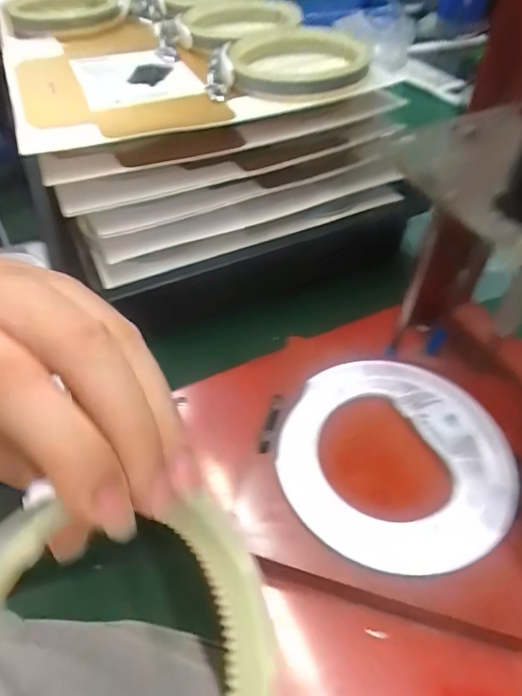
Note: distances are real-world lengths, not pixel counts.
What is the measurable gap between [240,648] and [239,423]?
14.4 cm

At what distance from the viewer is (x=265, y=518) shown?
25.1 cm

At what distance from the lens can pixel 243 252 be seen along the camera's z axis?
407mm

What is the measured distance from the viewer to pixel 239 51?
412mm

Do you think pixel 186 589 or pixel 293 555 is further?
pixel 186 589

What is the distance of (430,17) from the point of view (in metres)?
1.084

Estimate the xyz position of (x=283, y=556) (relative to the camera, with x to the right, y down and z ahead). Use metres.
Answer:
(0.012, 0.110, 0.237)

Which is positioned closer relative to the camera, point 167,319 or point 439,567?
point 439,567

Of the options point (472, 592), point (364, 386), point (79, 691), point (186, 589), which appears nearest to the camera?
point (472, 592)

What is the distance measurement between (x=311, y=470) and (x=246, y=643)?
0.106 m

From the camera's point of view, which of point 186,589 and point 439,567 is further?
point 186,589

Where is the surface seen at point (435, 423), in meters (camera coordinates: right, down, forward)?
(0.108, 0.047, 0.279)

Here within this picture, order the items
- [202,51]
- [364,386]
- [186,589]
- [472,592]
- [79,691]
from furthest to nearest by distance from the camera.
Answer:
[186,589]
[202,51]
[79,691]
[364,386]
[472,592]

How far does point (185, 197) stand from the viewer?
1.237 ft

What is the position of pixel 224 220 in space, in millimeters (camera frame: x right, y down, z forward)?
(-32, -114, 403)

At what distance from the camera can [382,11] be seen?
849mm

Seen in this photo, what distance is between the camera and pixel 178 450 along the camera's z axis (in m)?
0.152

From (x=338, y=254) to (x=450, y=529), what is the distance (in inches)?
11.37

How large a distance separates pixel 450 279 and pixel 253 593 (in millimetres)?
239

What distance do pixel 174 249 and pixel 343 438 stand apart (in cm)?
22.7

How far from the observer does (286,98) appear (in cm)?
36.3

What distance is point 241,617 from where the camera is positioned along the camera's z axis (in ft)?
0.595

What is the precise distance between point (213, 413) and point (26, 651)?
0.251 meters
